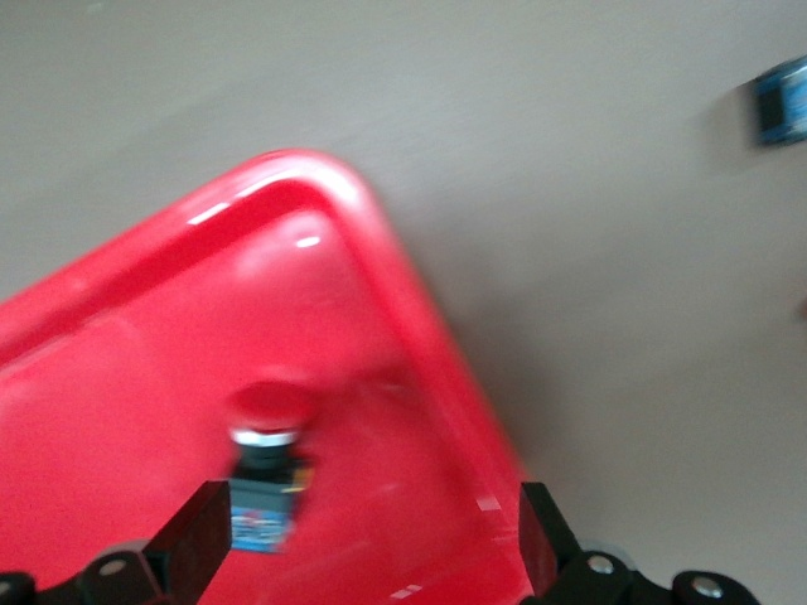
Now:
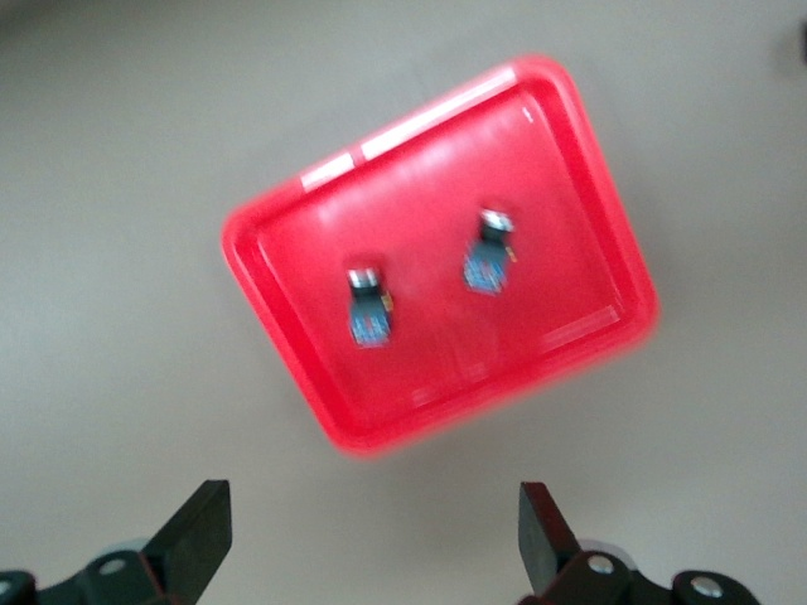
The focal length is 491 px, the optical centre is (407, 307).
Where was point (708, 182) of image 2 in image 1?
[621, 329]
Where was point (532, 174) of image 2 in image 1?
[328, 336]
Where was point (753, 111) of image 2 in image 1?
[679, 216]
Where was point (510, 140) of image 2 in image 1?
[281, 283]
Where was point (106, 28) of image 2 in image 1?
out of view
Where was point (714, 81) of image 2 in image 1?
[613, 170]
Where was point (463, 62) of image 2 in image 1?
[178, 154]
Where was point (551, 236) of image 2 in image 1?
[375, 432]
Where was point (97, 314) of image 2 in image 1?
out of view
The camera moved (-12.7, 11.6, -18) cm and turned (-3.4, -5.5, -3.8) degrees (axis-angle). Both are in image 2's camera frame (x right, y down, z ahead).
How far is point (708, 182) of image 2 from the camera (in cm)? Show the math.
Match in image 1: (621, 329)
Lens distortion: small
Without the rotation = (621, 329) rotated by (3.4, 5.5, 3.8) degrees = (678, 317)
Parallax in y = 317 − 182 = 135 px
Pixels from centre = 317 − 307 = 10 px
Depth = (focal length × move down − pixels from centre × move ahead) / parallax = (491 × 11.6 − 10 × (-18)) / 135 = (5695.6 − (-180)) / 135 = 5875.6 / 135 = 43.5 cm
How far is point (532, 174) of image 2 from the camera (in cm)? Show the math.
Match in image 1: (328, 336)
Lens distortion: small
Without the rotation = (328, 336) rotated by (3.4, 5.5, 3.8) degrees = (375, 303)
Parallax in x = 375 − 532 = -157 px
Pixels from centre = 375 − 407 = -32 px
Depth = (focal length × move right − pixels from centre × move ahead) / parallax = (491 × (-12.7) − (-32) × (-18)) / (-157) = (-6235.7 − 576) / (-157) = -6811.7 / (-157) = 43.4 cm
